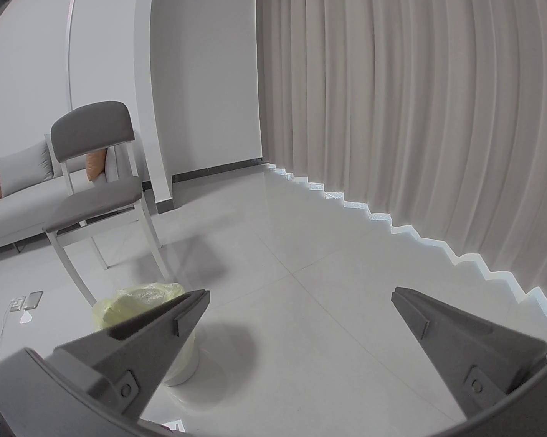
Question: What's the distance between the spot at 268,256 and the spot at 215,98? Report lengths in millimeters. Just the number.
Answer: 1840

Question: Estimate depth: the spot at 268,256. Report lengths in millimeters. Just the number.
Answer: 981

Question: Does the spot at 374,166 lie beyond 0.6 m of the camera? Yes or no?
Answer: Yes

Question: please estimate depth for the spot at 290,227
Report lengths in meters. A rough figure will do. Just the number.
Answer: 1.19

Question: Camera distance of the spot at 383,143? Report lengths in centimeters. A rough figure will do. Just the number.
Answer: 96

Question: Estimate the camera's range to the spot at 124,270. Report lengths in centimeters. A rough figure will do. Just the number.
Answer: 92

